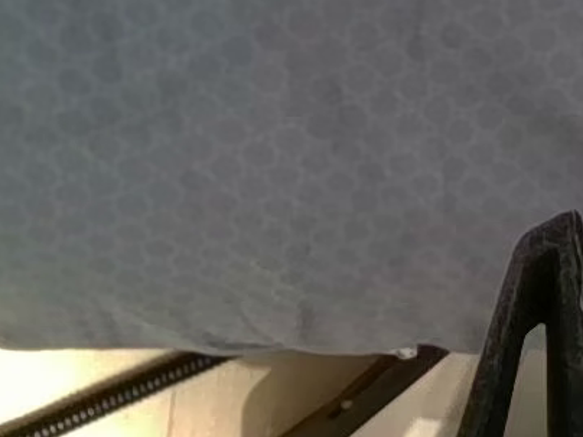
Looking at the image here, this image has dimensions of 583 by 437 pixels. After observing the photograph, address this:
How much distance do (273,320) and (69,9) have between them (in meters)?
0.09

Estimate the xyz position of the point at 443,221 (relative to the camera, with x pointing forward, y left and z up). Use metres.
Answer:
(0.225, -0.037, -0.001)

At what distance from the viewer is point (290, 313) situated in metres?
0.24

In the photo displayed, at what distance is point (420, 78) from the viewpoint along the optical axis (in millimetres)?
208

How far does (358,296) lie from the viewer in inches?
9.44

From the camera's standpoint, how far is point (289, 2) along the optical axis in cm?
19.9

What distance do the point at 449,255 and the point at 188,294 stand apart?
64mm

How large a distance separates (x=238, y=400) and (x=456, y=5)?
2.056ft

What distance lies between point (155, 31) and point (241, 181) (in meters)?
0.04

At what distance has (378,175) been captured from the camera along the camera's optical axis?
0.22 m

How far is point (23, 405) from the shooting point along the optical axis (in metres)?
0.78

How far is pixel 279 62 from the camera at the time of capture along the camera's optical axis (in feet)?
0.67

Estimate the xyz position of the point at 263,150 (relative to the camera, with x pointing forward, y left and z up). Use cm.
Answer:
(21.2, 0.5, 1.4)

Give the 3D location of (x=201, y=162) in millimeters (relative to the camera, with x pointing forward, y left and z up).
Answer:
(213, 18, 12)

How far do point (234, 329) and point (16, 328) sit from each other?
0.06m

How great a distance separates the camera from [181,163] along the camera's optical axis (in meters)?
0.21

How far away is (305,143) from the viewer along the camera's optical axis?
211mm
